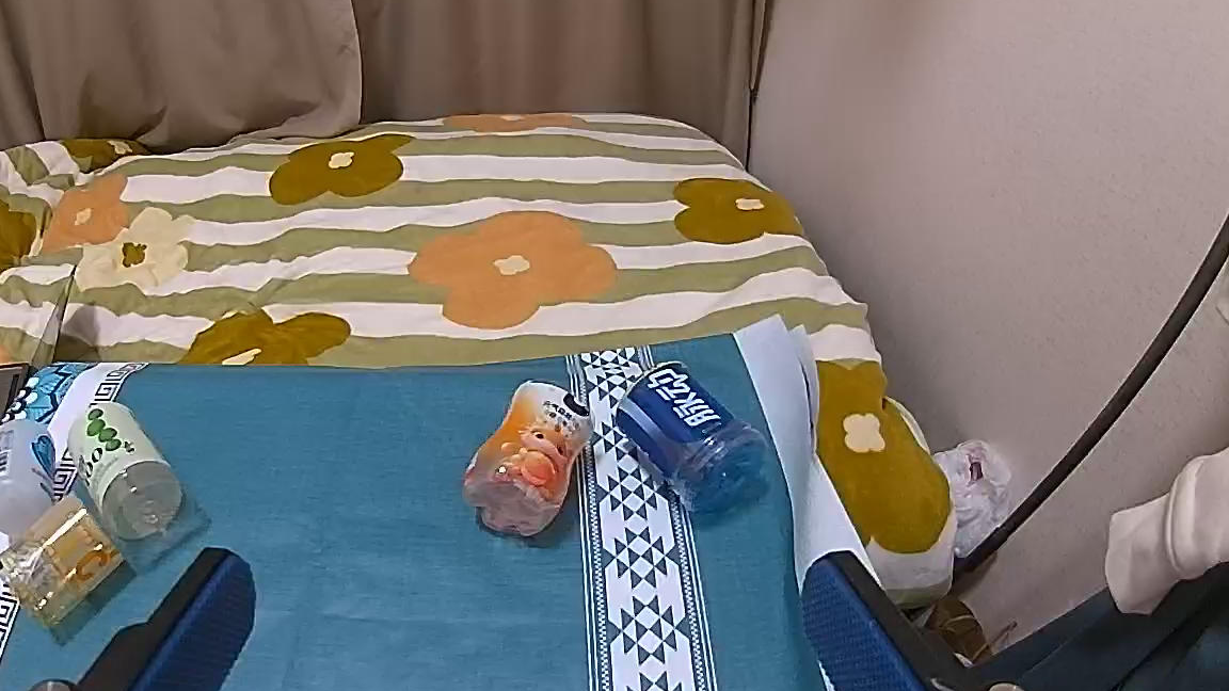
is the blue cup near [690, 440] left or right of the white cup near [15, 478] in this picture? Right
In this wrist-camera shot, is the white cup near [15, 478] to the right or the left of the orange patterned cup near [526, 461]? Left
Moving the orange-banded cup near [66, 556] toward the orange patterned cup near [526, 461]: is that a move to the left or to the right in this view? Right
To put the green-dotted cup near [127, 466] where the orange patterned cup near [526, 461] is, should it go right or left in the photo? Right
